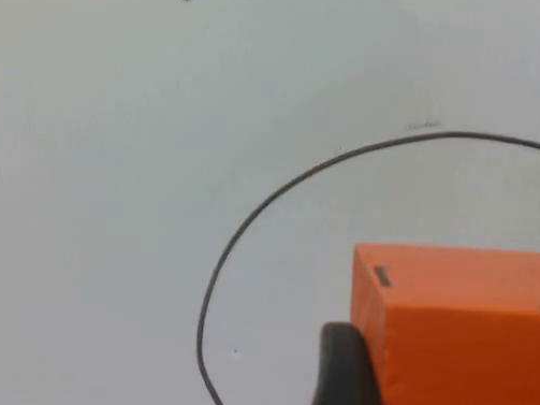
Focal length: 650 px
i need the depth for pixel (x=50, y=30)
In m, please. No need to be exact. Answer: Pixel (x=50, y=30) sits about 0.21 m away.
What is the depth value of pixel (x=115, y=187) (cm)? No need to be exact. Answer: I'd estimate 21 cm.
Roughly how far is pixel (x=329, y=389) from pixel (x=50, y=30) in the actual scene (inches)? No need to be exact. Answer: It's about 7 in.
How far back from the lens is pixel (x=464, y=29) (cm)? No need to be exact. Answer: Roughly 21 cm from the viewpoint.
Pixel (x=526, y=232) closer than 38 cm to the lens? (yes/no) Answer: Yes.
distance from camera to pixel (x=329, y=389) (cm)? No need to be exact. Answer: About 9 cm.
